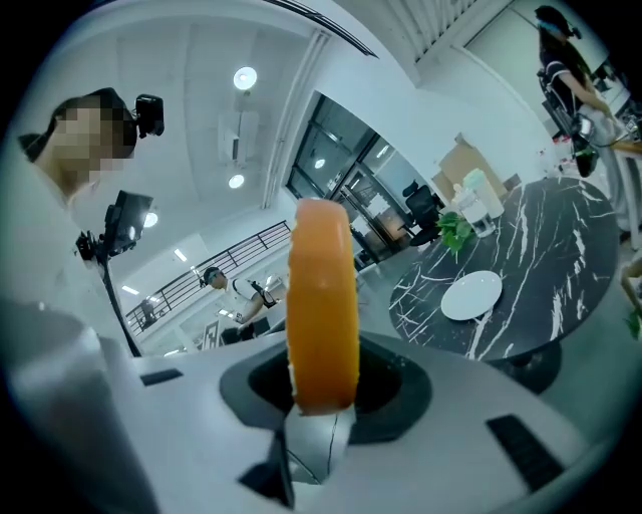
### how far away is the bread at [321, 302] from the camera in this shot
Measure in centimeters. A rough figure will do. Digits only.
6

### how far away is the surface at [227, 214] from the camera in this shot
Measure in centimeters. A rough figure will do. Digits only.
509

### how far away is the surface at [255, 125] from the camera in this shot
Measure in centimeters. A rough figure will do. Digits only.
314

